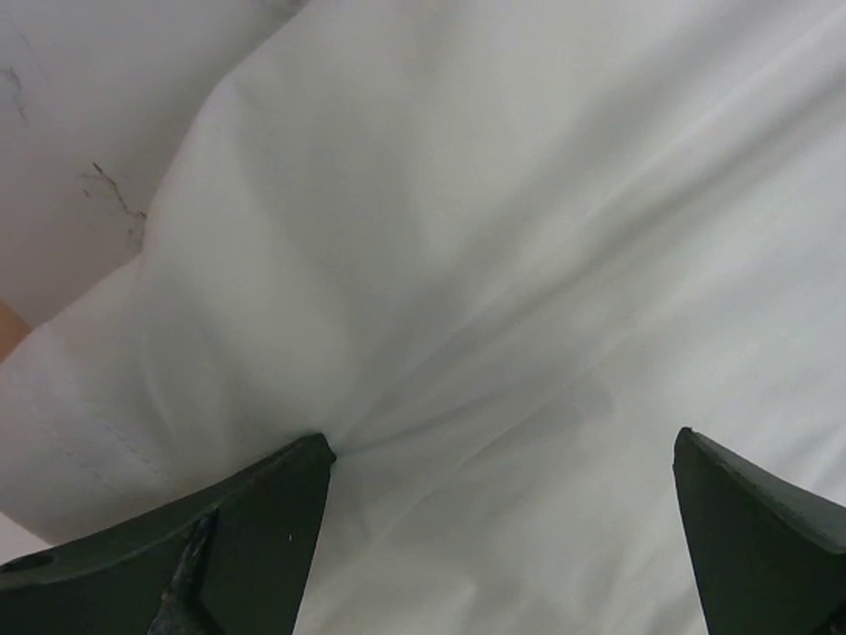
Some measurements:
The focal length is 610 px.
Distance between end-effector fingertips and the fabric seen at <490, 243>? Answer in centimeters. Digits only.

5.0

